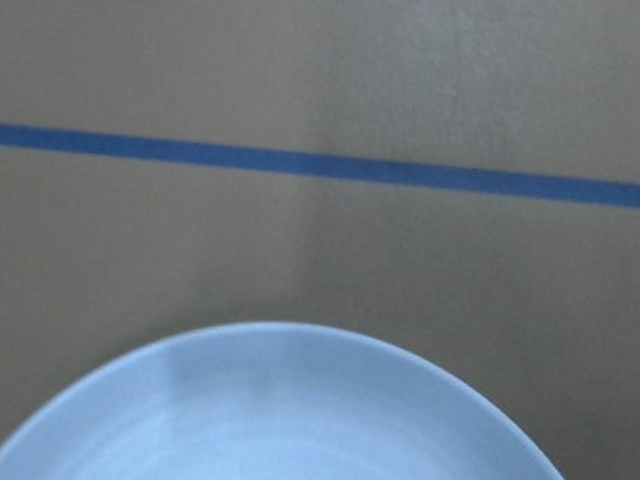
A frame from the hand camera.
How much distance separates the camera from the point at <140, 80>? 0.307 metres
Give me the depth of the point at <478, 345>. 0.262 metres
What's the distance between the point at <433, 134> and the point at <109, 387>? 0.157 metres
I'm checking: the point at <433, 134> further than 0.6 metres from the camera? no
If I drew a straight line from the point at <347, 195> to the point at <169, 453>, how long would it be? 0.117 metres
